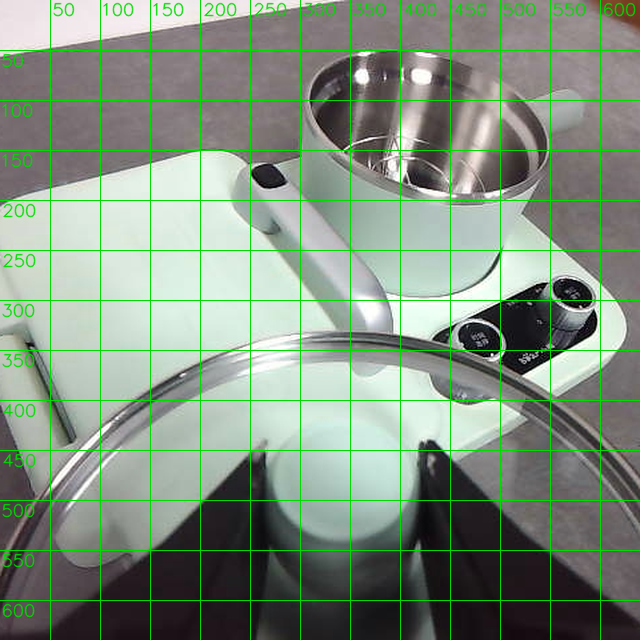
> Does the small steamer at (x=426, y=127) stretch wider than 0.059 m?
yes
